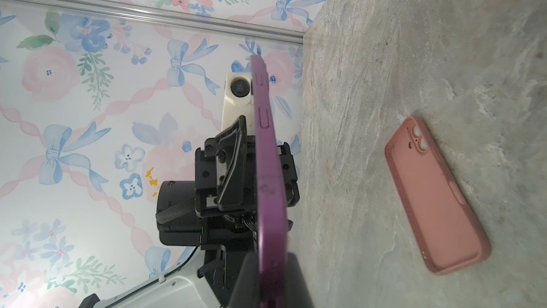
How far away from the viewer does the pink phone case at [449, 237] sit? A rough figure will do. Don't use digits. twenty-six centimetres
